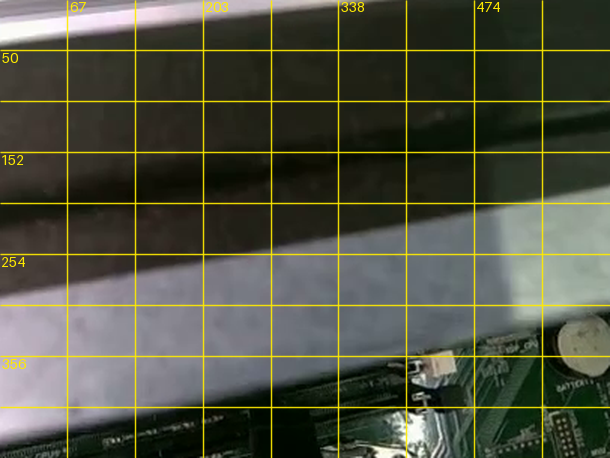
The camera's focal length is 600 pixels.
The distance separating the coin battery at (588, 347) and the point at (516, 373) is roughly 0.9 inches.
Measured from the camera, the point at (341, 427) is 6.9 inches away.
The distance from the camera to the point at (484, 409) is 7.5 inches.
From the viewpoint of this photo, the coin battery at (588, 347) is 7.7 inches away.
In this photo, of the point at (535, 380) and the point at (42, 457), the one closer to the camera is the point at (42, 457).
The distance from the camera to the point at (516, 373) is 7.7 inches.
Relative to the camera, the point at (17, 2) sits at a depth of 7.5 inches.
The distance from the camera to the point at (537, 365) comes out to 7.7 inches.
